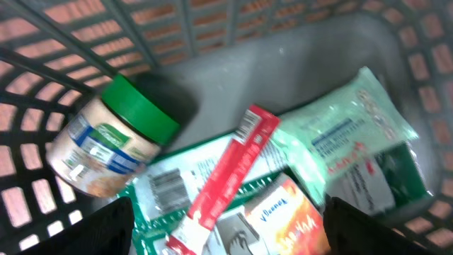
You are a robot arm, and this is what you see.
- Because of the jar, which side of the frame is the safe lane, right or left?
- Right
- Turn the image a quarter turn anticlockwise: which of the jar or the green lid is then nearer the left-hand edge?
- The green lid
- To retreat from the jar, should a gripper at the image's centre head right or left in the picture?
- Right
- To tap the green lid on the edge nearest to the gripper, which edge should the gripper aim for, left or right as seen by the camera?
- Right
